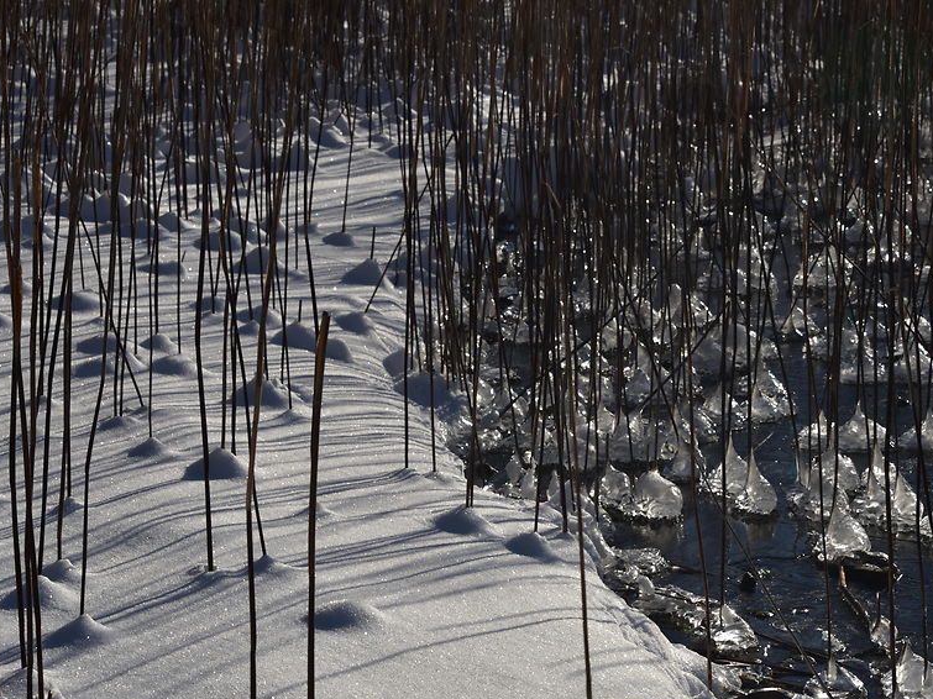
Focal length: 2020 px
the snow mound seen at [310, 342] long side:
0.14 m.
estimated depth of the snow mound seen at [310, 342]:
3.59 m.
